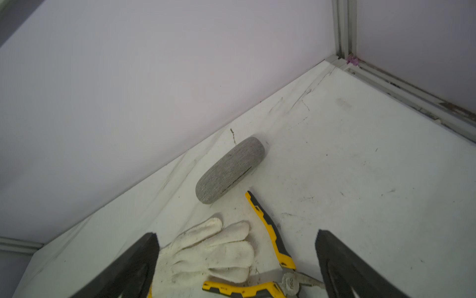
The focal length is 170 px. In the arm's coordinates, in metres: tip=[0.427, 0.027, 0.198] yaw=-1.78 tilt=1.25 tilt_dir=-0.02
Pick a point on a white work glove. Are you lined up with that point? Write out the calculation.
White work glove: pixel (213, 250)
Where the gripper would land if it went straight down: (301, 272)
Offset right in the image ~ -0.126 m
Offset up in the image ~ 0.035 m
Image right, in the arm's axes = (cos(yaw), sin(yaw)) = (cos(-1.78), sin(-1.78)) = (-0.208, -0.978)
Image up, in the arm's axes = (-sin(yaw), cos(yaw)) = (0.978, -0.208)
Move = offset right * image right + offset up * image up = -0.126 * (-0.208, -0.978) + 0.035 * (0.978, -0.208) = (0.060, 0.116) m
Goal = tip + move = (0.427, 0.027) + (0.060, 0.116) = (0.487, 0.143) m
Distance to move = sqrt(0.060**2 + 0.116**2) = 0.131 m
Lined up (within 0.02 m)? 0.131 >= 0.02, so no
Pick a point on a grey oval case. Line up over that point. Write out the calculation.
Grey oval case: pixel (229, 170)
Where the gripper would land if it went straight down: (301, 272)
Offset right in the image ~ -0.086 m
Offset up in the image ~ 0.148 m
Image right, in the arm's axes = (cos(yaw), sin(yaw)) = (cos(-1.78), sin(-1.78)) = (-0.208, -0.978)
Image up, in the arm's axes = (-sin(yaw), cos(yaw)) = (0.978, -0.208)
Move = offset right * image right + offset up * image up = -0.086 * (-0.208, -0.978) + 0.148 * (0.978, -0.208) = (0.163, 0.053) m
Goal = tip + move = (0.427, 0.027) + (0.163, 0.053) = (0.590, 0.080) m
Distance to move = sqrt(0.163**2 + 0.053**2) = 0.171 m
Lined up already (within 0.02 m)? 0.171 >= 0.02, so no
